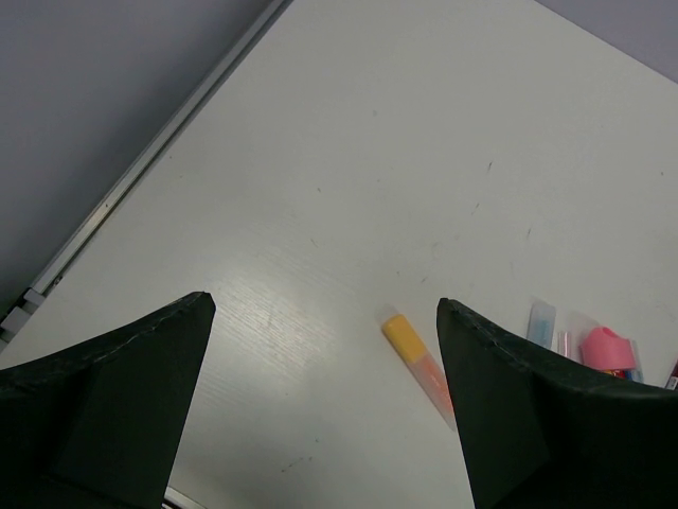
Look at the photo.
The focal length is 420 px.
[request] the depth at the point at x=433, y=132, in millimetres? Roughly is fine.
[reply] 460
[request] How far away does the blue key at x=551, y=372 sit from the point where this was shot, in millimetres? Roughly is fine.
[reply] no blue key in this image
